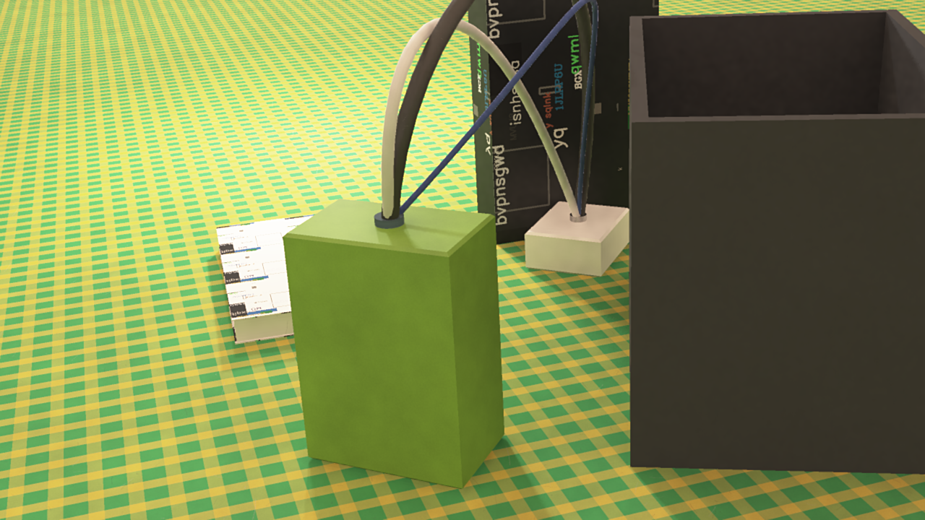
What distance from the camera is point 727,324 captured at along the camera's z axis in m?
0.682

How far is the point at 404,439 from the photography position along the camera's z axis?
2.345 ft

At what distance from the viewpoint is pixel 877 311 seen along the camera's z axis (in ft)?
2.188

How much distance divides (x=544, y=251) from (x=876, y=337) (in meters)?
0.380

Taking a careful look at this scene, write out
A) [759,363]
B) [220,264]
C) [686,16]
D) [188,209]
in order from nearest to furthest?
1. [759,363]
2. [686,16]
3. [220,264]
4. [188,209]

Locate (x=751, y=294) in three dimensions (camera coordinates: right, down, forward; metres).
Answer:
(0.165, 0.020, 0.673)

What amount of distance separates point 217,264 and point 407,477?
16.31 inches

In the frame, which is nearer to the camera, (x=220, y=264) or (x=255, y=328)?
(x=255, y=328)

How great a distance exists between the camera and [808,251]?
65.8 cm

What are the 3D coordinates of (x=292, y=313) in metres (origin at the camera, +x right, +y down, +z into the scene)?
(-0.103, 0.033, 0.714)

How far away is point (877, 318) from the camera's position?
668mm

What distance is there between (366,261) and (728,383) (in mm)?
226

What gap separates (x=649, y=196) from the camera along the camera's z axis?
65.8 cm

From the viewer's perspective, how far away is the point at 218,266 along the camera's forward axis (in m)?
1.067

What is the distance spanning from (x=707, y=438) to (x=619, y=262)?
1.095 feet

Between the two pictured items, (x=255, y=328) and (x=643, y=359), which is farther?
(x=255, y=328)

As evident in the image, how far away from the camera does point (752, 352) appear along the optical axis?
68.6 centimetres

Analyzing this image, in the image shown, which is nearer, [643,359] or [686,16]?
[643,359]

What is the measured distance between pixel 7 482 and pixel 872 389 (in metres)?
0.536

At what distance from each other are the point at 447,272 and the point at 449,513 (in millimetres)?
146

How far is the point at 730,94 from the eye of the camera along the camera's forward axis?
921mm

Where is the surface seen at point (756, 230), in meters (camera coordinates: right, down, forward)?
(0.165, -0.016, 0.658)

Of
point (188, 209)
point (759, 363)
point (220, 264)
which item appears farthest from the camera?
point (188, 209)
